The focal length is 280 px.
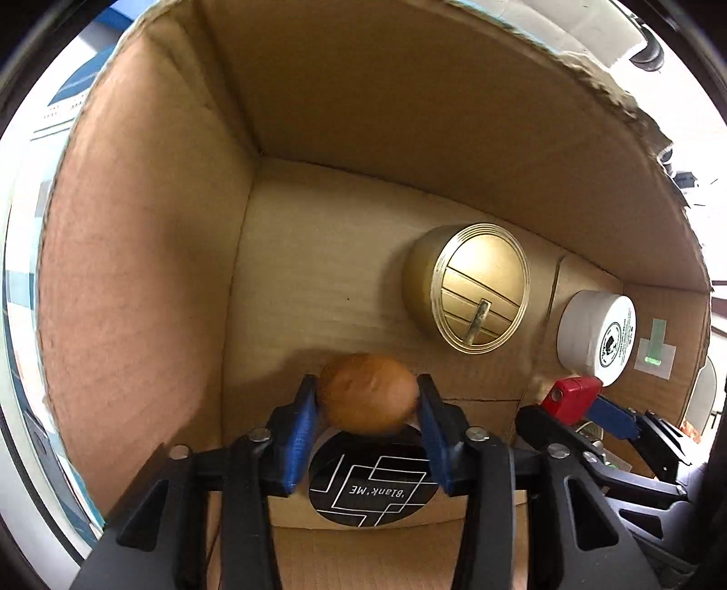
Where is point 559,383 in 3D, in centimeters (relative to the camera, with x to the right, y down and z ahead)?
(10.4, 4.0, 11.9)

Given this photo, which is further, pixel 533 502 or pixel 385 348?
pixel 385 348

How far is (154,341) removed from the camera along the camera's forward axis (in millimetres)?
62

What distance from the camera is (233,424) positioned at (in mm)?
136

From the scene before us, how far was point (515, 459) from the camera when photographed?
0.219ft

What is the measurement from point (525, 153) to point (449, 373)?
124 millimetres

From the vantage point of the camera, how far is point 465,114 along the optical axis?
2.55 inches

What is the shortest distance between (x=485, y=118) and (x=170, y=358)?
124mm

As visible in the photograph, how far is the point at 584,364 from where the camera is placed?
0.144 meters

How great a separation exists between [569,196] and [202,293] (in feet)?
0.522

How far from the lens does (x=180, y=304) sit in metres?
0.076

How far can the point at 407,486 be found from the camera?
0.129 m

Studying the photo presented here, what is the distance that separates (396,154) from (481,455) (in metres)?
0.113

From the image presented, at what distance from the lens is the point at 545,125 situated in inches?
2.18

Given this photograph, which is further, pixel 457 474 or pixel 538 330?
pixel 538 330

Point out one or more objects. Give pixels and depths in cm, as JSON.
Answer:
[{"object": "cardboard box", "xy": [150, 253], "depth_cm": 5.4}, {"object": "brown walnut-like ball", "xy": [368, 392], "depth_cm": 10.9}, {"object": "black round tin", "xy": [373, 486], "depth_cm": 12.4}]

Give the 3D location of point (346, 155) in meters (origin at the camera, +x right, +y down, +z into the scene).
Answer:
(-0.009, -0.069, 0.111)

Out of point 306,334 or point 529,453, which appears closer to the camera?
point 529,453
